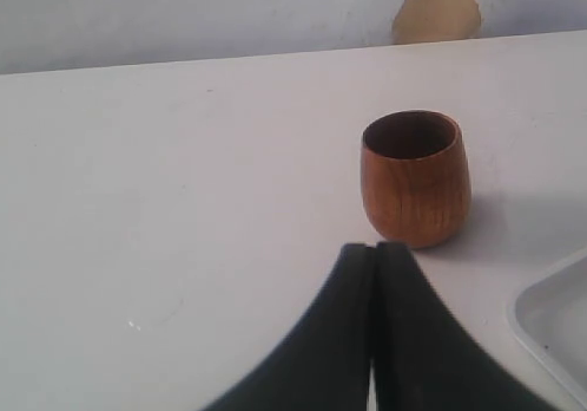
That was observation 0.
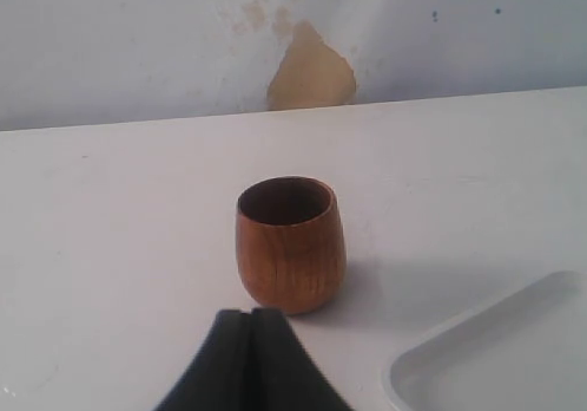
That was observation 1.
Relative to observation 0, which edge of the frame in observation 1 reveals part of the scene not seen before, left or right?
Right

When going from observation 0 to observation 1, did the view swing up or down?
Up

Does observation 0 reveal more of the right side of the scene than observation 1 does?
No

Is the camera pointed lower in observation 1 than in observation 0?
No

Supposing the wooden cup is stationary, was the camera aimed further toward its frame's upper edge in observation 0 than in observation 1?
No

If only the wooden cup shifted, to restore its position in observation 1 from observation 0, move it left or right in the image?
Left

